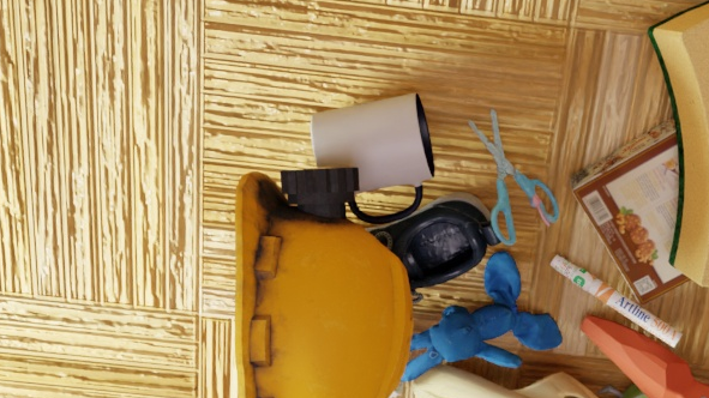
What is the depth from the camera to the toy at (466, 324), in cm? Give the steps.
Edges: (401, 378), (517, 300)
True span across the line of sight ~ 13.8 cm
Span in pixels = sqrt((517 - 401)**2 + (378 - 300)**2) = 140 px
Focal length ~ 1100 px
Depth = focal length * true span / span in pixels = 1100 * 13.8 / 140 = 108.4 cm
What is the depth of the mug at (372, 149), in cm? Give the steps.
Edges: (364, 102), (389, 223)
True span across the line of sight ~ 11.3 cm
Span in pixels = sqrt((389 - 364)**2 + (223 - 102)**2) = 124 px
Depth = focal length * true span / span in pixels = 1100 * 11.3 / 124 = 100.2 cm
